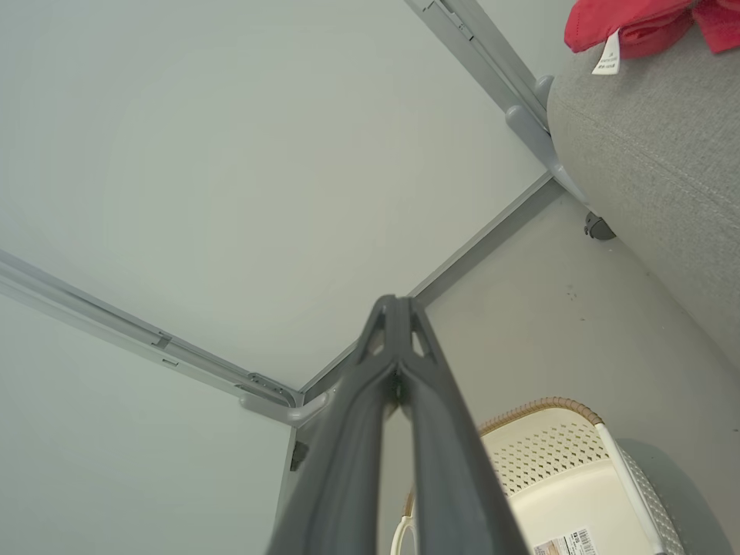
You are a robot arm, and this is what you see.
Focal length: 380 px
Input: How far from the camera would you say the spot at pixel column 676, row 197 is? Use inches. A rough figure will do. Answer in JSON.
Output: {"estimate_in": 10}
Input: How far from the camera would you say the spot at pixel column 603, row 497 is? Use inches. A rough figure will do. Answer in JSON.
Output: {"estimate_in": 18}
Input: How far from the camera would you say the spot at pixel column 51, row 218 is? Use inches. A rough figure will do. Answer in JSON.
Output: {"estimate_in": 33}
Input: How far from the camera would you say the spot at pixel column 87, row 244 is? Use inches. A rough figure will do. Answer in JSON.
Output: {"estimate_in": 34}
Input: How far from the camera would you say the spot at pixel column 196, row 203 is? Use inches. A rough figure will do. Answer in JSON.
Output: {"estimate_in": 32}
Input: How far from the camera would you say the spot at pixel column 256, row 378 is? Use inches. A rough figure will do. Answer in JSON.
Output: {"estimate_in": 44}
